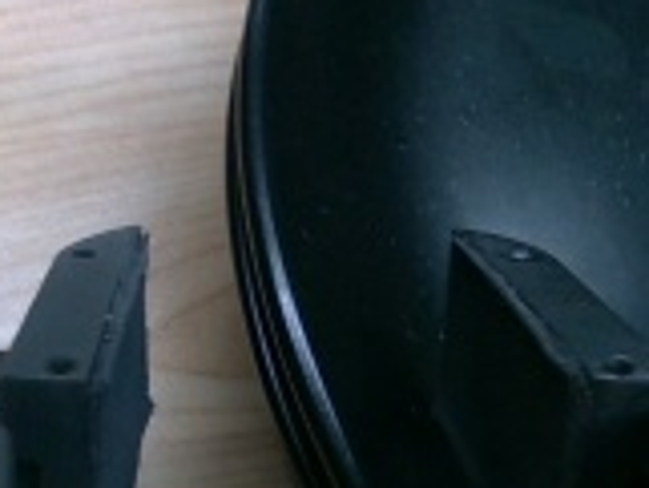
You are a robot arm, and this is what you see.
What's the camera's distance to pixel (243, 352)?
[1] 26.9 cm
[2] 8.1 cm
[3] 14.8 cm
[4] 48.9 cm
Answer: 3
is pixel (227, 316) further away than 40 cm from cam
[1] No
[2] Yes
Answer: 1
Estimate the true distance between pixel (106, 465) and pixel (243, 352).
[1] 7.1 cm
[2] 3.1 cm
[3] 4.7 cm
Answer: 1
